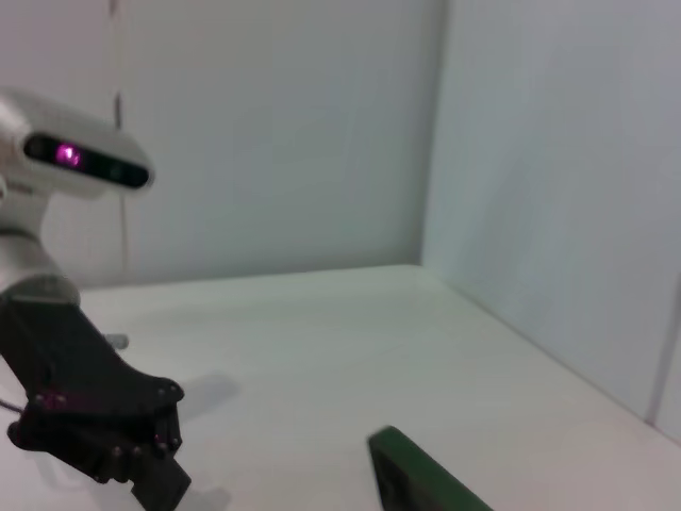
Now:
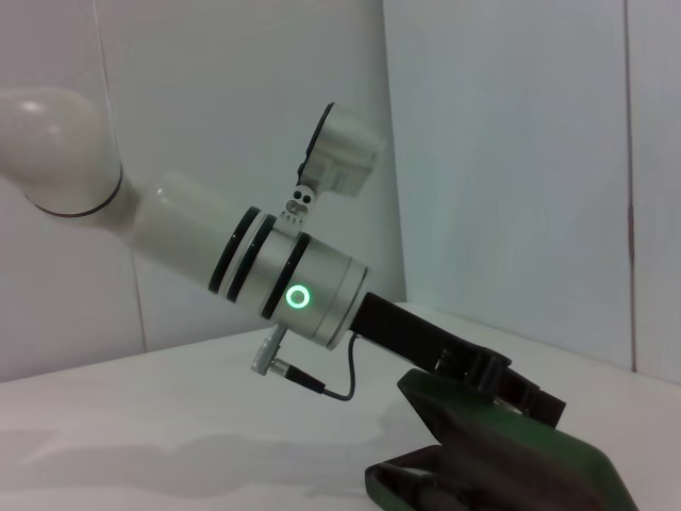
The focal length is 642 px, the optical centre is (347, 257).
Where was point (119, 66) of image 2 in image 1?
out of view
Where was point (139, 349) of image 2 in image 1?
[120, 279]
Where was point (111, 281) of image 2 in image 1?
[94, 202]
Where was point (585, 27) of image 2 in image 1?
out of view
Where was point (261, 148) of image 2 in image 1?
[288, 73]
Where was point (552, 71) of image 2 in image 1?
[655, 60]
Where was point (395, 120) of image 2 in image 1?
[453, 61]
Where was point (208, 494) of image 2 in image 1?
out of view
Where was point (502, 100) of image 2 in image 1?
[584, 77]
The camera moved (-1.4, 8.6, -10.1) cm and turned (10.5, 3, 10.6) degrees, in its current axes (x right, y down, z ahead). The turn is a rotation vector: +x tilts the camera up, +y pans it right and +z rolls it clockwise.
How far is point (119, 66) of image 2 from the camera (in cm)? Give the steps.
In image 1: out of view, so can't triangulate
Depth by eye ≈ 70.5 cm
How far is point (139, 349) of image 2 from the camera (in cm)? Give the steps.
In image 1: (120, 279)
Lens distortion: small
With the camera's turn undone = (120, 279) rotated by (-10.5, -3, -10.6) degrees = (94, 447)
Shift in y = 447 - 349 = 98 px
Pixels from centre = 447 - 257 = 190 px
Depth = (focal length × move down - pixels from centre × move ahead) / shift = (642 × 8.6 - 190 × (-10.1)) / 98 = (5521.2 - (-1919)) / 98 = 7440.2 / 98 = 75.9 cm
